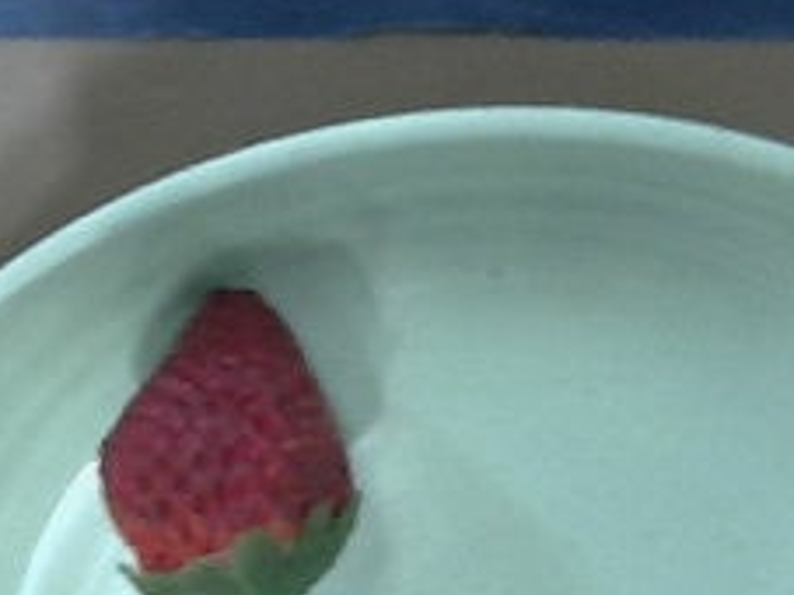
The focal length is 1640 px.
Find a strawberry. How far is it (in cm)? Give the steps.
Position in the image: (229, 488)
Edges: (107, 493), (334, 423)
Size in the image = sqrt((334 - 107)^2 + (493 - 423)^2) = 238 px
Real size: about 2.8 cm
Depth = focal length * real size / size in the image = 1640 * 2.8 / 238 = 19.3 cm
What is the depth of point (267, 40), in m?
0.199
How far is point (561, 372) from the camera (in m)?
0.208
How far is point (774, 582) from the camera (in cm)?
22.0
